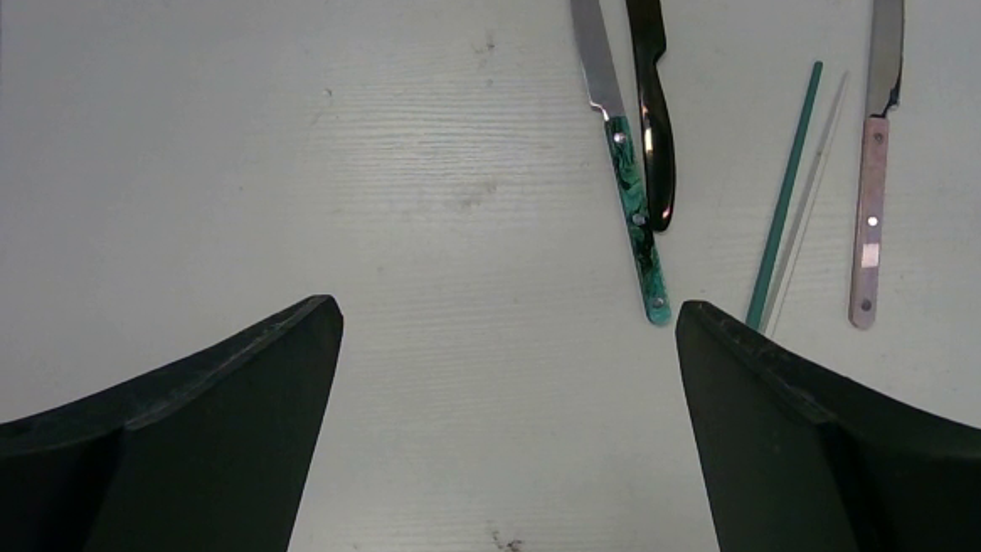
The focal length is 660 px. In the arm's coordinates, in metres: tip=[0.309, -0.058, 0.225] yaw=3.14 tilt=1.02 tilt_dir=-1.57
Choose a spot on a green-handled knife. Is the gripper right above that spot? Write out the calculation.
Green-handled knife: pixel (599, 76)
Going straight down, the gripper lands at: (520, 322)
Gap right in the picture ≈ 0.043 m
Gap up in the picture ≈ 0.136 m
Picture right, in the arm's axes = (cos(yaw), sin(yaw)) = (cos(3.14), sin(3.14)) = (-1.000, 0.002)
Picture up, in the arm's axes = (-sin(yaw), cos(yaw)) = (-0.002, -1.000)
Move = gap right × picture right + gap up × picture up = 0.043 × (-1.000, 0.002) + 0.136 × (-0.002, -1.000) = (-0.043, -0.136) m
Target = tip + move = (0.309, -0.058) + (-0.043, -0.136) = (0.266, -0.194) m
Length of the move = √((-0.043)² + (-0.136)²) = 0.143 m
Lined up (within 0.02 m)? 0.143 ≥ 0.02, so no
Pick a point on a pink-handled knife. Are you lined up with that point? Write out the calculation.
Pink-handled knife: pixel (887, 15)
Going straight down, the gripper lands at: (520, 322)
Gap right in the picture ≈ 0.207 m
Gap up in the picture ≈ 0.172 m
Picture right, in the arm's axes = (cos(yaw), sin(yaw)) = (cos(3.14), sin(3.14)) = (-1.000, 0.002)
Picture up, in the arm's axes = (-sin(yaw), cos(yaw)) = (-0.002, -1.000)
Move = gap right × picture right + gap up × picture up = 0.207 × (-1.000, 0.002) + 0.172 × (-0.002, -1.000) = (-0.207, -0.172) m
Target = tip + move = (0.309, -0.058) + (-0.207, -0.172) = (0.102, -0.230) m
Length of the move = √((-0.207)² + (-0.172)²) = 0.269 m
Lined up (within 0.02 m)? 0.269 ≥ 0.02, so no
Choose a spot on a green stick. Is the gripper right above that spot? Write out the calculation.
Green stick: pixel (791, 175)
Going straight down, the gripper lands at: (520, 322)
Gap right in the picture ≈ 0.149 m
Gap up in the picture ≈ 0.080 m
Picture right, in the arm's axes = (cos(yaw), sin(yaw)) = (cos(3.14), sin(3.14)) = (-1.000, 0.002)
Picture up, in the arm's axes = (-sin(yaw), cos(yaw)) = (-0.002, -1.000)
Move = gap right × picture right + gap up × picture up = 0.149 × (-1.000, 0.002) + 0.080 × (-0.002, -1.000) = (-0.149, -0.080) m
Target = tip + move = (0.309, -0.058) + (-0.149, -0.080) = (0.160, -0.138) m
Length of the move = √((-0.149)² + (-0.080)²) = 0.169 m
Lined up (within 0.02 m)? 0.169 ≥ 0.02, so no
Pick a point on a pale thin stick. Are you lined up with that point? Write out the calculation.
Pale thin stick: pixel (805, 206)
Going straight down, the gripper lands at: (520, 322)
Gap right in the picture ≈ 0.155 m
Gap up in the picture ≈ 0.063 m
Picture right, in the arm's axes = (cos(yaw), sin(yaw)) = (cos(3.14), sin(3.14)) = (-1.000, 0.002)
Picture up, in the arm's axes = (-sin(yaw), cos(yaw)) = (-0.002, -1.000)
Move = gap right × picture right + gap up × picture up = 0.155 × (-1.000, 0.002) + 0.063 × (-0.002, -1.000) = (-0.155, -0.063) m
Target = tip + move = (0.309, -0.058) + (-0.155, -0.063) = (0.154, -0.121) m
Length of the move = √((-0.155)² + (-0.063)²) = 0.167 m
Lined up (within 0.02 m)? 0.167 ≥ 0.02, so no
